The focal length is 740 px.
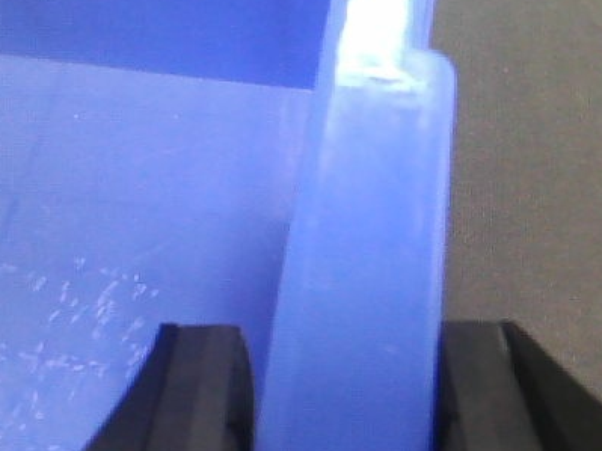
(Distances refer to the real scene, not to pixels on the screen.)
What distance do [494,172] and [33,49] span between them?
0.328 metres

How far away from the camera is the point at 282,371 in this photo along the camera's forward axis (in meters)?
0.102

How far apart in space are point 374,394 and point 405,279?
1.6 cm

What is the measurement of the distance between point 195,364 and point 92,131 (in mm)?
228

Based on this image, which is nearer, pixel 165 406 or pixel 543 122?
pixel 165 406

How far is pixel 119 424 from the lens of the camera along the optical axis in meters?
0.092

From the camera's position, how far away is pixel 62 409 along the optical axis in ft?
0.882

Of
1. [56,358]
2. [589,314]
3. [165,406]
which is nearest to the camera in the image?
[165,406]

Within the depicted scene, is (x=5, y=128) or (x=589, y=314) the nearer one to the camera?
(x=5, y=128)

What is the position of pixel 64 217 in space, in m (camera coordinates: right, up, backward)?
(-0.093, 0.003, -0.298)

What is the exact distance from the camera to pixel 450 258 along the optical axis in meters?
0.464

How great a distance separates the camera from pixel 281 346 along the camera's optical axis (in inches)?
4.06

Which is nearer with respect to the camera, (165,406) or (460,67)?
(165,406)

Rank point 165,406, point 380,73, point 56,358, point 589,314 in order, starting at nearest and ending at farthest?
point 165,406 < point 380,73 < point 56,358 < point 589,314

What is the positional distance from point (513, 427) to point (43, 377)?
0.718 feet

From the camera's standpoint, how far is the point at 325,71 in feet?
0.390

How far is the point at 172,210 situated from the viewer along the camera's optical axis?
0.977 ft

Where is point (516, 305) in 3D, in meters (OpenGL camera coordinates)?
(0.138, -0.051, -0.479)

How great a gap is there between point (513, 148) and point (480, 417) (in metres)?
0.470

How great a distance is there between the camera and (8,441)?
26.6cm

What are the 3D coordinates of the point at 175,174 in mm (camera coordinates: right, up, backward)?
(-51, 21, -304)

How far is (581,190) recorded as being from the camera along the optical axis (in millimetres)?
518
